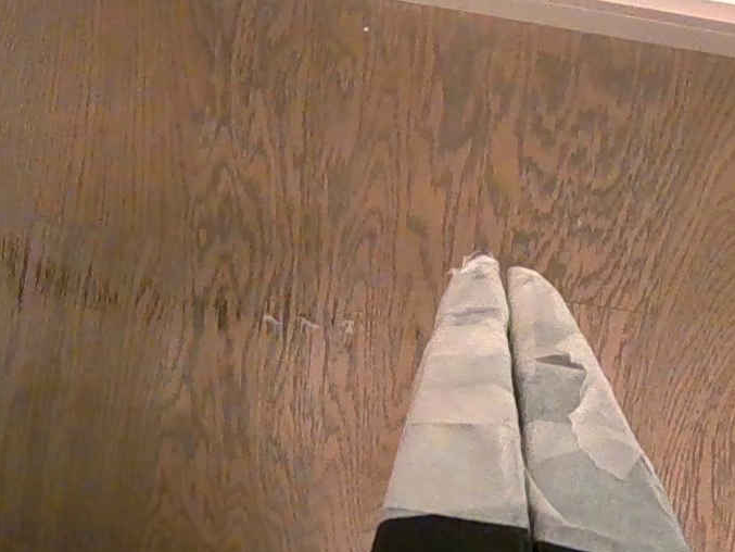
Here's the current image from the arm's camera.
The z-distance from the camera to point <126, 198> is 58.3 cm.
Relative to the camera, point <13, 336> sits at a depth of 58.6 cm.
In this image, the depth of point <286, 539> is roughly 56.4 cm.
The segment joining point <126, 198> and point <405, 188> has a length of 22.1 cm.
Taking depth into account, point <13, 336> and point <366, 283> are 28.4 cm apart.
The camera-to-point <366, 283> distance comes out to 56.7 cm.
